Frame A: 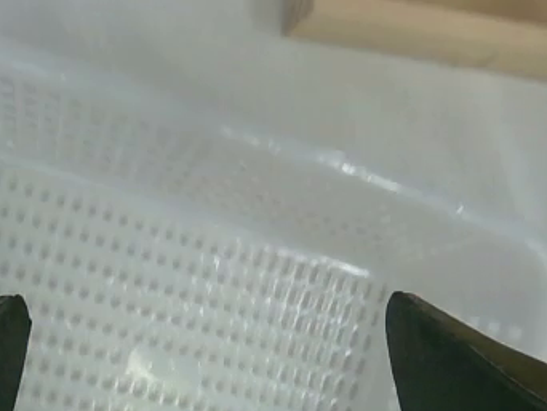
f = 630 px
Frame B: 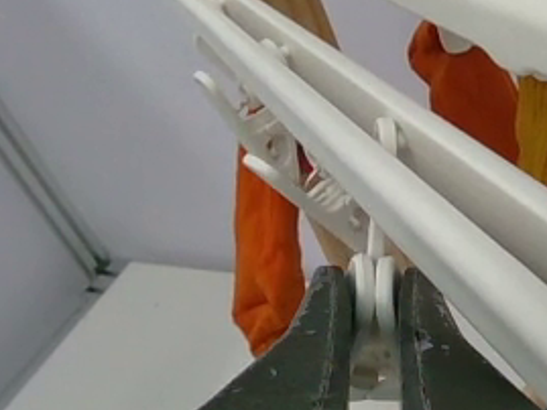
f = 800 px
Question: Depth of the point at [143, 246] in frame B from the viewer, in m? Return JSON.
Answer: {"answer_m": 1.045}

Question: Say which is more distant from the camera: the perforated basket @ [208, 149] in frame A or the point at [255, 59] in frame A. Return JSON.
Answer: {"answer": "point at [255, 59] in frame A"}

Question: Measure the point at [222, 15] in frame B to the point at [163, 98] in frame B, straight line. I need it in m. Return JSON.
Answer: {"answer_m": 0.577}

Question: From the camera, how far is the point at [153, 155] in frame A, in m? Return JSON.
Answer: {"answer_m": 0.312}

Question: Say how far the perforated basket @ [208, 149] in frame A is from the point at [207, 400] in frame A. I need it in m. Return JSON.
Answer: {"answer_m": 0.169}

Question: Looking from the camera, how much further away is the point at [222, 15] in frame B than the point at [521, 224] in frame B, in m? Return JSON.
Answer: {"answer_m": 0.116}

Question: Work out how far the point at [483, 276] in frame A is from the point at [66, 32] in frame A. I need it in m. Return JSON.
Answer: {"answer_m": 0.271}

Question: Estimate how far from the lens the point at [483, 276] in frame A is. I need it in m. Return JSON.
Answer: {"answer_m": 0.342}

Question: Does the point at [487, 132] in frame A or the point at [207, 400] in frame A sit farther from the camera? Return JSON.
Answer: {"answer": "point at [487, 132] in frame A"}

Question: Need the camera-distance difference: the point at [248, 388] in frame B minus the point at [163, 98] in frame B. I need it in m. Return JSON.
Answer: {"answer_m": -0.718}

